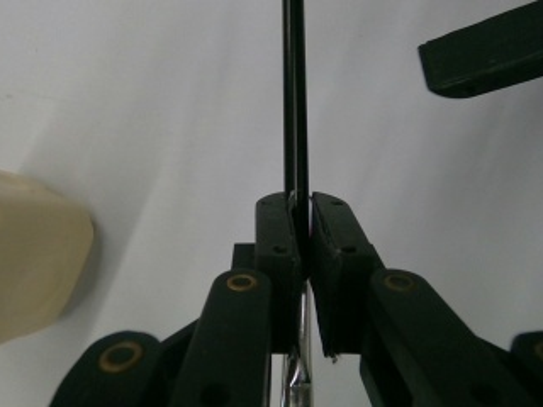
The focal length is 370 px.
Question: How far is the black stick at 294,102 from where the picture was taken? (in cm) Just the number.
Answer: 9.4

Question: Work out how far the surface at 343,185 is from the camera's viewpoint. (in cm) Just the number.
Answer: 20.7

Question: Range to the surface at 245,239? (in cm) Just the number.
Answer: 21.3

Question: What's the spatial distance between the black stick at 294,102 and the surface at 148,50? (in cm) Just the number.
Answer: 17.7

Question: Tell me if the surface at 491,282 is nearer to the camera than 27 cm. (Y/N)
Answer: Y

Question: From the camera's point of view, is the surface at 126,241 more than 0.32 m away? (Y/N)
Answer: N

